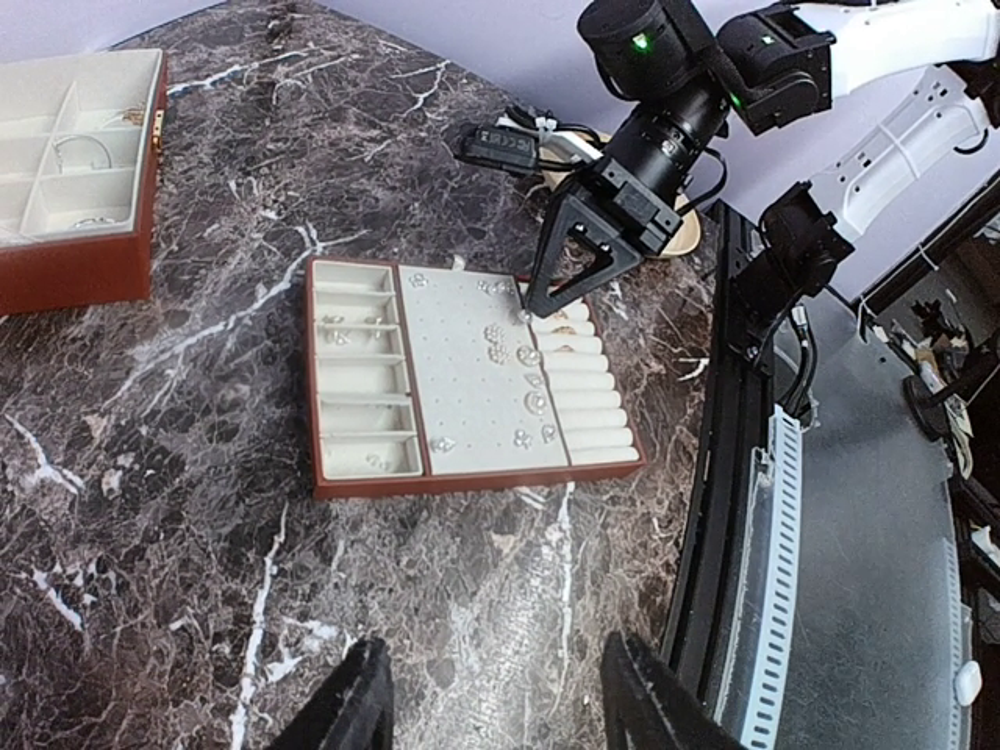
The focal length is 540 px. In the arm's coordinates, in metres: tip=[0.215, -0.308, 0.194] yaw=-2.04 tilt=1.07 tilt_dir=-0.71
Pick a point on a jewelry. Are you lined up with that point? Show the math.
Jewelry: pixel (57, 147)
Spot straight below the gripper: (355, 682)
Offset right in the picture ≈ -0.283 m
Offset up in the picture ≈ 0.296 m
Picture right, in the arm's axes = (cos(yaw), sin(yaw)) = (cos(-2.04), sin(-2.04)) = (-0.452, -0.892)
Picture up, in the arm's axes = (-sin(yaw), cos(yaw)) = (0.892, -0.452)
Move = offset right * picture right + offset up * picture up = -0.283 * (-0.452, -0.892) + 0.296 * (0.892, -0.452) = (0.392, 0.119) m
Target = tip + move = (0.215, -0.308) + (0.392, 0.119) = (0.607, -0.189) m
Length of the move = sqrt(0.392^2 + 0.119^2) = 0.410 m
Lined up (within 0.02 m)? 0.410 >= 0.02, so no
